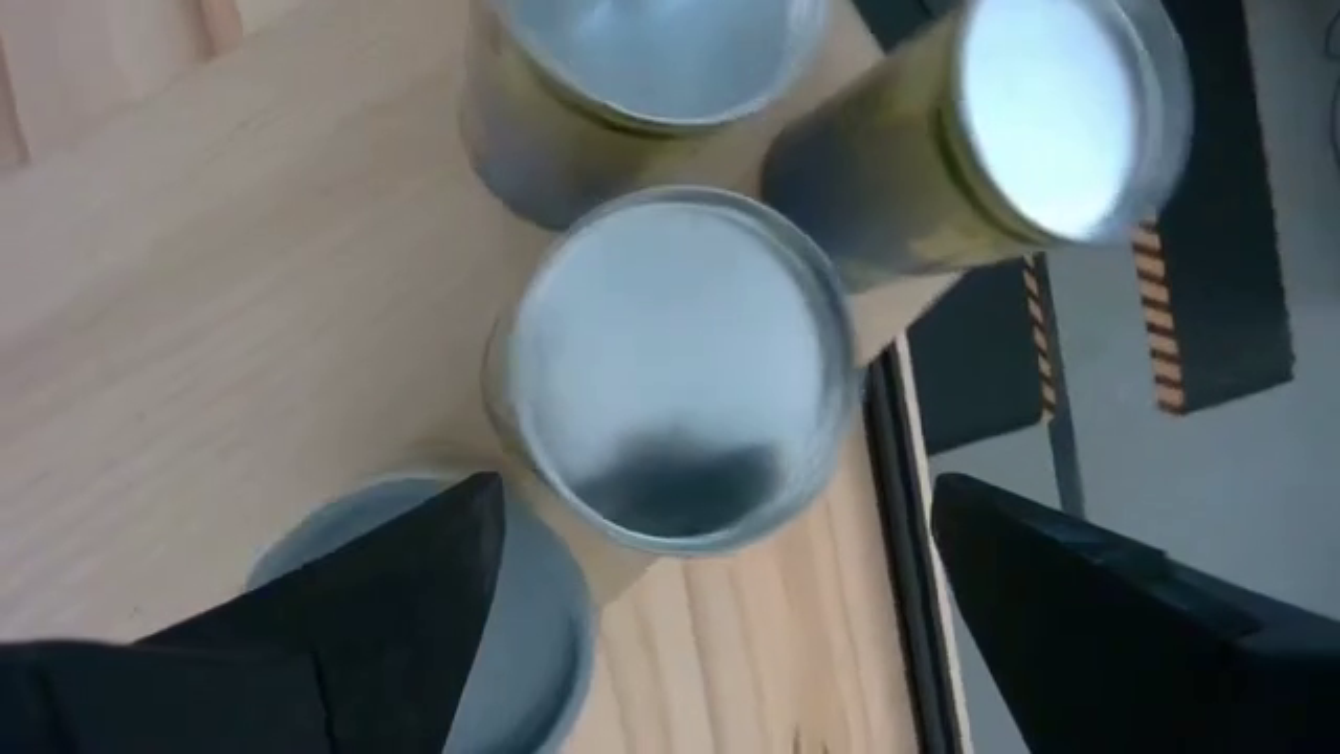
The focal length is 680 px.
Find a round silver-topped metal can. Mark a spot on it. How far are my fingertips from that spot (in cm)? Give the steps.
Where the fingertips would meet: pixel (730, 497), depth ≈ 10.9 cm
Round silver-topped metal can: pixel (673, 359), depth ≈ 14.5 cm
Ahead = object depth - fingertip depth = 14.5 - 10.9 = 3.6 cm
Right of the fingertips ≈ -0.9 cm
Down from the fingertips ≈ -2.3 cm
Total distance = √(ahead² + right² + down²) = √(3.6² + (-0.9)² + (-2.3)²) = 4.4 cm
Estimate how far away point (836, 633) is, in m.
0.416
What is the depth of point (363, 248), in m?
0.199
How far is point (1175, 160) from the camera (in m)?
0.165
